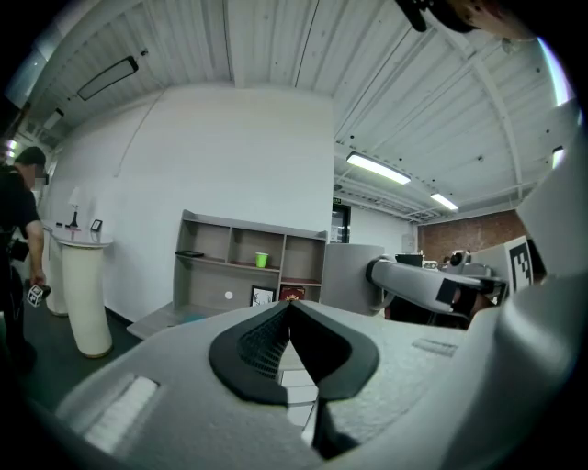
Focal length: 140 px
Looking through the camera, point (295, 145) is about 100.4 centimeters away.
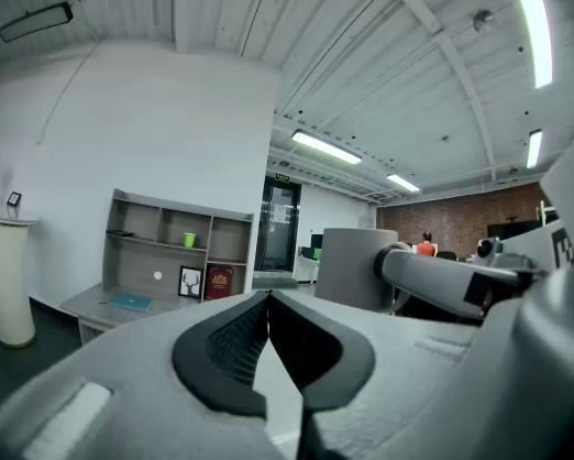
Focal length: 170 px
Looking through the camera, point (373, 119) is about 192.1 centimeters away.
